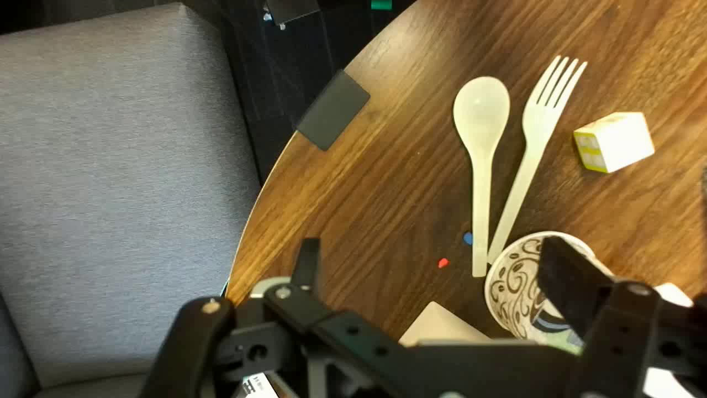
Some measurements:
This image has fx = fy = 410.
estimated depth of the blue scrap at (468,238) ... 0.30 m.
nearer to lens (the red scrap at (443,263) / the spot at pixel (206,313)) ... The spot at pixel (206,313).
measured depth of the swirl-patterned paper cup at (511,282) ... 0.28 m.
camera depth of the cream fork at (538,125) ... 0.28 m.
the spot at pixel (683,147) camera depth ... 0.29 m.
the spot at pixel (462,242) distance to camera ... 0.31 m.
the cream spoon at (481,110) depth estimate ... 0.27 m.
